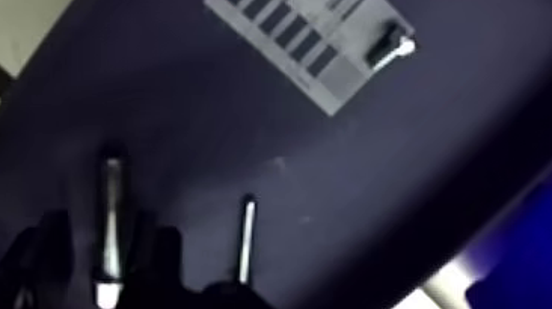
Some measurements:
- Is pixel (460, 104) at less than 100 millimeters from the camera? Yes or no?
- no
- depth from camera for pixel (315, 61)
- 16.4 centimeters
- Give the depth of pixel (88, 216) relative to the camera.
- 18.0 centimeters
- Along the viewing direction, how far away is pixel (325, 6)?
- 15.8 centimeters
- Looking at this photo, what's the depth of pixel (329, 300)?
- 19.2 centimeters
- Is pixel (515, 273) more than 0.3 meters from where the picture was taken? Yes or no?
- no
